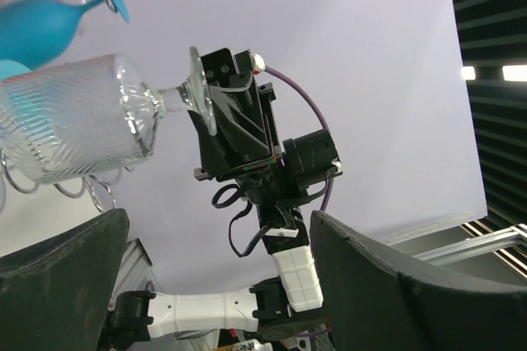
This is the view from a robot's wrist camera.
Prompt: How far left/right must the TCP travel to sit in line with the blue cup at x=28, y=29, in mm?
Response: 247 mm left or so.

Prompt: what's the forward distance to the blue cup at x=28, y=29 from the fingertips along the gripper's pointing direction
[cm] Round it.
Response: Around 31 cm forward.

